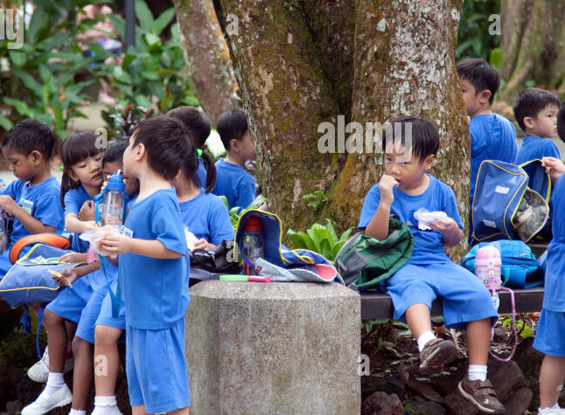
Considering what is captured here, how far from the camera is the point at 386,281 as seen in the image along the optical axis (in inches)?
222

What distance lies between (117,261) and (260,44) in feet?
6.57

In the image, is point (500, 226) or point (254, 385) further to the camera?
point (500, 226)

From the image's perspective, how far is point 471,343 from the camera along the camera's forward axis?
18.1 feet

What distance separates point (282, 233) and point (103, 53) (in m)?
9.77

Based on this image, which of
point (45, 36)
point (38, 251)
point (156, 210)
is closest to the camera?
point (156, 210)

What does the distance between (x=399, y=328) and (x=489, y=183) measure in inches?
38.8

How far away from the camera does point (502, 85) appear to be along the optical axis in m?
15.5

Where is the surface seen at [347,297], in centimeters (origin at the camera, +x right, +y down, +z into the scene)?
(27, 37, 526)

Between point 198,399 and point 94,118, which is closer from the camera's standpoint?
point 198,399

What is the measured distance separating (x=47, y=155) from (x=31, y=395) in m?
1.16

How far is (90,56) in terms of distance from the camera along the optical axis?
1601cm

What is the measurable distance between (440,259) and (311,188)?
1.30m

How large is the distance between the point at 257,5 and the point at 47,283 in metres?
1.96

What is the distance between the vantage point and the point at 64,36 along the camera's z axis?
612 inches

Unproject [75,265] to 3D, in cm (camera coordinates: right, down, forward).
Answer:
(-92, 26, 585)

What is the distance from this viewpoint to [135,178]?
5423 millimetres

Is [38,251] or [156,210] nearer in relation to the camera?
[156,210]

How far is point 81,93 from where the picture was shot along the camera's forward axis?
52.5 ft

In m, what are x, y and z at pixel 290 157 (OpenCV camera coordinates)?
(0.04, -0.26, 6.85)

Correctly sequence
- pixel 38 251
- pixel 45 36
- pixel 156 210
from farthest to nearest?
pixel 45 36 > pixel 38 251 > pixel 156 210

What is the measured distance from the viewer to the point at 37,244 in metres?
6.13

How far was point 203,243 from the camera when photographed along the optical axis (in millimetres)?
5710
